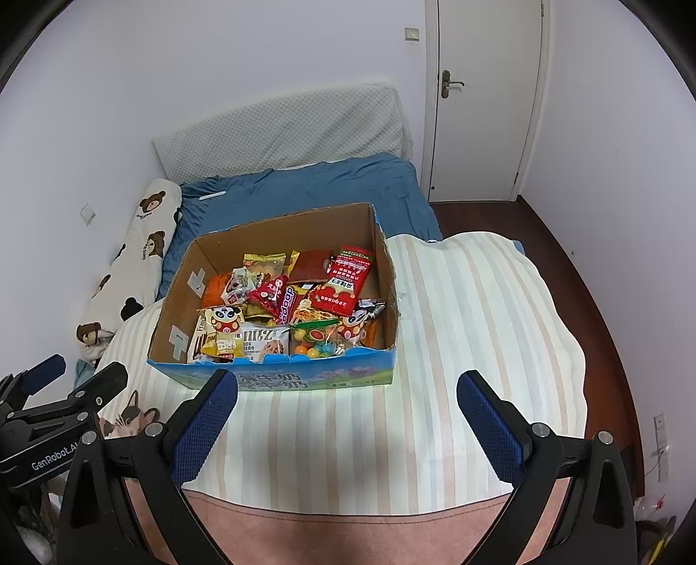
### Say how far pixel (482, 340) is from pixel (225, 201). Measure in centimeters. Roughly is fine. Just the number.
139

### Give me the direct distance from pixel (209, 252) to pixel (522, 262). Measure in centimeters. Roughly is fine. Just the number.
59

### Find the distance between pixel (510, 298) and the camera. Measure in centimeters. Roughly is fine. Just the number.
36

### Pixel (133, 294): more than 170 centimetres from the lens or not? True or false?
False.

